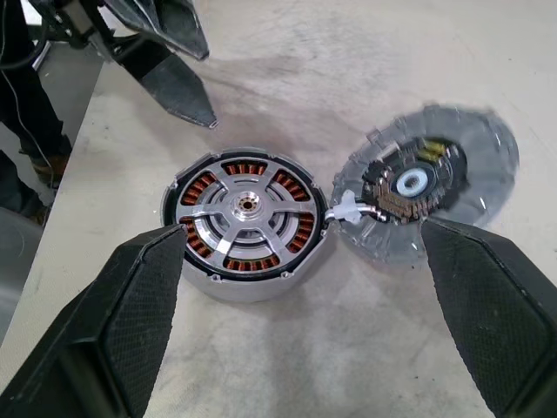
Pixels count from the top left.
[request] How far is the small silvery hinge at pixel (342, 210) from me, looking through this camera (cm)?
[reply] about 18.6 cm
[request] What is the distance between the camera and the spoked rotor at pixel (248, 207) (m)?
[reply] about 0.203 m
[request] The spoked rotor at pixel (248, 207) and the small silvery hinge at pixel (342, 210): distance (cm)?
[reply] about 5.5 cm
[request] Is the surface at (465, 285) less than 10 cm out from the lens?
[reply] yes
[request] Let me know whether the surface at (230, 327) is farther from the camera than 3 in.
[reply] yes
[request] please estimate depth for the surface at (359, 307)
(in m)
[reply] about 0.184 m
